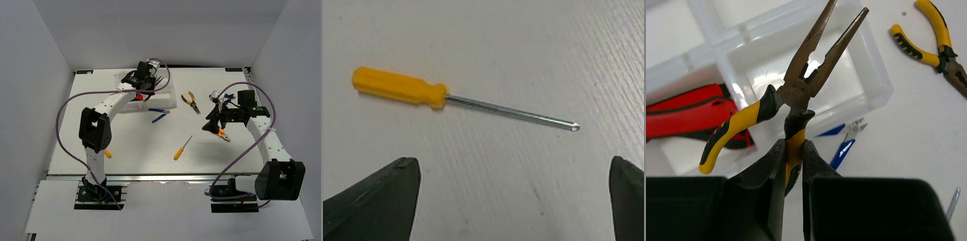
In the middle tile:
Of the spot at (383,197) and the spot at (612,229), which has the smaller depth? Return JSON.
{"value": "spot at (383,197)"}
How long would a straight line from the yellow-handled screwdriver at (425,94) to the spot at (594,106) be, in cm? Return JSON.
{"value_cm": 11.7}
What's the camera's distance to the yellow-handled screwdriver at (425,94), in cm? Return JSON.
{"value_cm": 33.3}
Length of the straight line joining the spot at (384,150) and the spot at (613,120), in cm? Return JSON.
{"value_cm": 16.4}
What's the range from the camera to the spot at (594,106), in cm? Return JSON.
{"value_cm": 31.3}
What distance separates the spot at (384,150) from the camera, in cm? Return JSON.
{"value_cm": 34.7}
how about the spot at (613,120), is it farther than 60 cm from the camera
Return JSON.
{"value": false}
